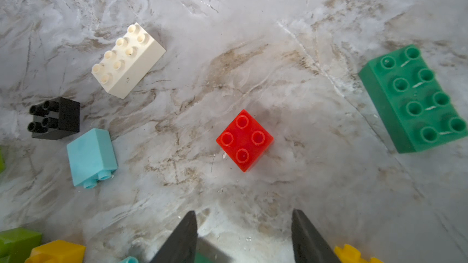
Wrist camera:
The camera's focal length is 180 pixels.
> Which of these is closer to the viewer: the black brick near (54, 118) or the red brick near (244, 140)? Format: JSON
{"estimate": "red brick"}
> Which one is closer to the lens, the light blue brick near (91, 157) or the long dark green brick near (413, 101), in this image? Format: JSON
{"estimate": "long dark green brick"}
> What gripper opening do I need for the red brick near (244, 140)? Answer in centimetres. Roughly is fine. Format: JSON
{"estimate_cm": 3}
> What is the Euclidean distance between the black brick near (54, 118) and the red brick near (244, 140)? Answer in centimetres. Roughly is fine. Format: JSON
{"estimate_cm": 19}
